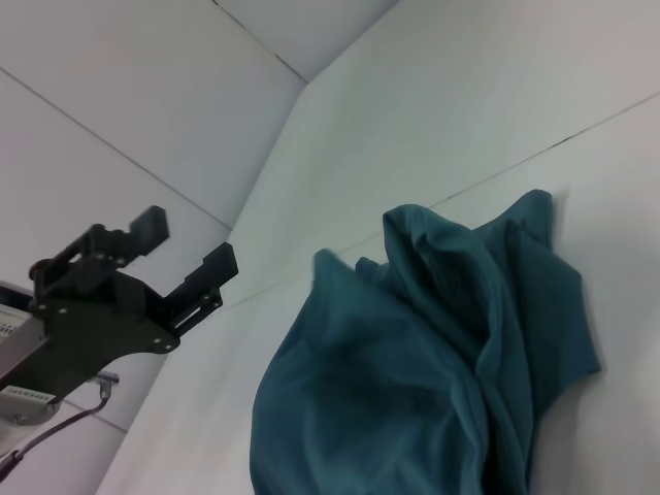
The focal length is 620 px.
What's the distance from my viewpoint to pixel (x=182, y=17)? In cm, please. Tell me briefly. Pixel (x=182, y=17) sits 114.7 cm from the camera.
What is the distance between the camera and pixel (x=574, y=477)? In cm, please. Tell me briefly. Looking through the camera, pixel (x=574, y=477) is about 30.0 cm away.
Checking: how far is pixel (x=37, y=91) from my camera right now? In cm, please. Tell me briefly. Seen from the camera, pixel (x=37, y=91) lies at a depth of 98.4 cm.
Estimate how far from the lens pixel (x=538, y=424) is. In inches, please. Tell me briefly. The camera is separated from pixel (x=538, y=424) by 13.1 in.
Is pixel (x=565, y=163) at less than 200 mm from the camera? Nope
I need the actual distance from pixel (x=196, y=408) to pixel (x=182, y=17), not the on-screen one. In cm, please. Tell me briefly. As the crow flies, pixel (x=196, y=408) to pixel (x=182, y=17) is 74.2 cm.
